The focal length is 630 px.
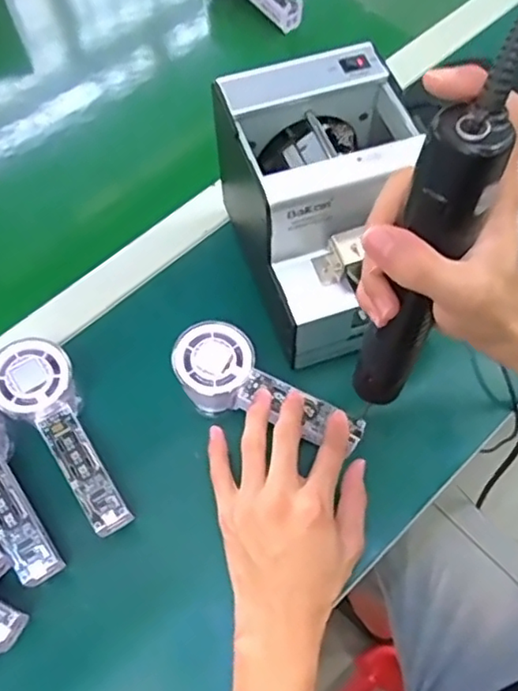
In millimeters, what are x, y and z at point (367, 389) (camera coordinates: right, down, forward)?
(70, 29, 401)

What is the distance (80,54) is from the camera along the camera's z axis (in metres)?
1.004

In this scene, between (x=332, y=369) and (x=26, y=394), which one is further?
(x=332, y=369)

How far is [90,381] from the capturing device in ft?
1.658

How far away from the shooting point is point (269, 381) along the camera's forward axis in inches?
18.61

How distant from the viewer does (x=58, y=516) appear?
18.14 inches

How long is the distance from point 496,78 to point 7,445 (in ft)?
1.306

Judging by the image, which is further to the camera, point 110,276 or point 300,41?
point 300,41

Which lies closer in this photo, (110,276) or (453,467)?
(453,467)

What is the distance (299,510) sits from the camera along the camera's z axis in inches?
15.17

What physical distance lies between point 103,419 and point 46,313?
0.125 meters

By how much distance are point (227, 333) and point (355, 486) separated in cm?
14.5

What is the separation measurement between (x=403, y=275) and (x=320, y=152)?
20.0cm

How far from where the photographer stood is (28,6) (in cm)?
98.0

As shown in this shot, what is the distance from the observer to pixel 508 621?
57.2 centimetres

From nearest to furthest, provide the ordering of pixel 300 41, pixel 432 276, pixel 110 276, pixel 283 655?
pixel 432 276, pixel 283 655, pixel 110 276, pixel 300 41

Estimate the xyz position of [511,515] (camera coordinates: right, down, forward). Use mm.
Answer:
(502, 338, 1217)

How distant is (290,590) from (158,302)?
0.885 feet

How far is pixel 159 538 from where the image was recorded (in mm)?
484

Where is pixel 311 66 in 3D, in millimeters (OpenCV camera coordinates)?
(39, -204, 471)

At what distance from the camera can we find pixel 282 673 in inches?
14.55

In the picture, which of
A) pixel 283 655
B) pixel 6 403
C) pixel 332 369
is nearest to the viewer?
pixel 283 655

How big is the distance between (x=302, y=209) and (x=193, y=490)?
24.1cm
